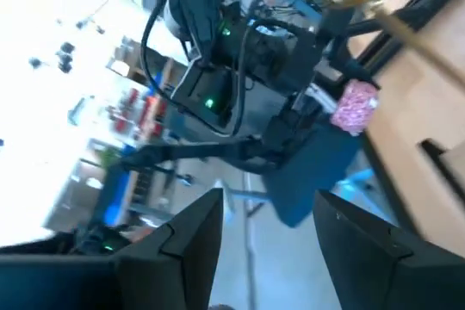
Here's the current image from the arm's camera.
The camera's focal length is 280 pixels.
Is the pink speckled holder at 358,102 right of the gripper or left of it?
right

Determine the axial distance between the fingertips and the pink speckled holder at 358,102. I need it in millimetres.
249

